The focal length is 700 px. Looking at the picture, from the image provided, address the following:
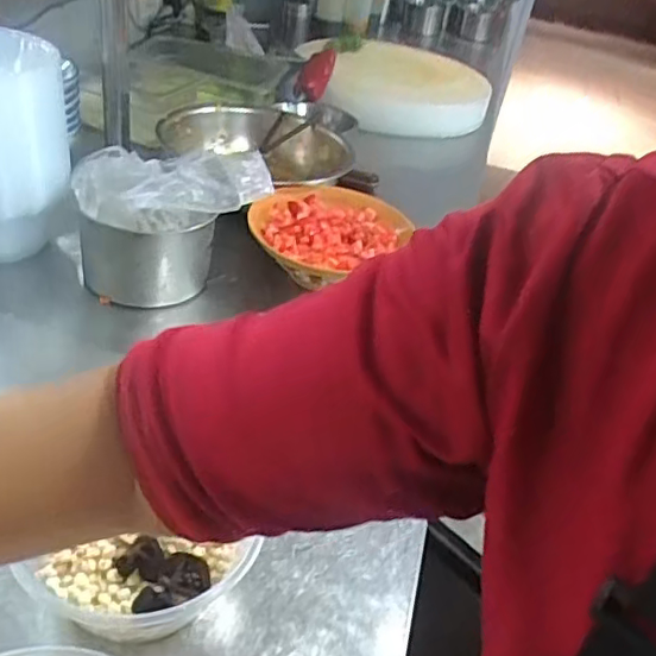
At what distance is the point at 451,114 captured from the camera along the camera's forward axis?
55.12 inches

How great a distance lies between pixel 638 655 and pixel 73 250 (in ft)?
2.50

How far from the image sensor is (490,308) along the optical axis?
8.99 inches

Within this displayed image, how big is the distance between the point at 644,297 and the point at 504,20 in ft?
7.06

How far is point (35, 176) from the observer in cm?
92.6

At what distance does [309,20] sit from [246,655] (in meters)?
1.46

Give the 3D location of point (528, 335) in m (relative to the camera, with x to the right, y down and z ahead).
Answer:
(0.063, 0.002, 0.220)

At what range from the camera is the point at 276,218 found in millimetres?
860

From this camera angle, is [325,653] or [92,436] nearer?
[92,436]

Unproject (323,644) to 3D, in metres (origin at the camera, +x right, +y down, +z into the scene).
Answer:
(-0.003, 0.223, 0.491)

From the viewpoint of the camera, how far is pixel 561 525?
0.22 meters

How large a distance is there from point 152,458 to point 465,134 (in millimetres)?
1247

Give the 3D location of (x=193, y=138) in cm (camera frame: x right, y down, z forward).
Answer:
(-20.4, -28.7, 106.0)

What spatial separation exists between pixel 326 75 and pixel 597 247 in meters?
1.16

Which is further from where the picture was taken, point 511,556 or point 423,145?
point 423,145

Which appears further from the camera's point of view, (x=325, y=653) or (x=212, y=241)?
(x=212, y=241)

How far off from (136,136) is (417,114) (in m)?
0.56

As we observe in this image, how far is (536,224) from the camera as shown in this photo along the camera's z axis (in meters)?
0.24

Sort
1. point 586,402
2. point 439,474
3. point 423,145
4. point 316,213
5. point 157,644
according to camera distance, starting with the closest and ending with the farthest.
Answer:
point 586,402, point 439,474, point 157,644, point 316,213, point 423,145

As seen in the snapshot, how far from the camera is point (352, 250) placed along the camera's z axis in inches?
33.68

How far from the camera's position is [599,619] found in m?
0.21

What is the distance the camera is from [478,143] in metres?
1.44

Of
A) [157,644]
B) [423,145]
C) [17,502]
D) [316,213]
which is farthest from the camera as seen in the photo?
[423,145]
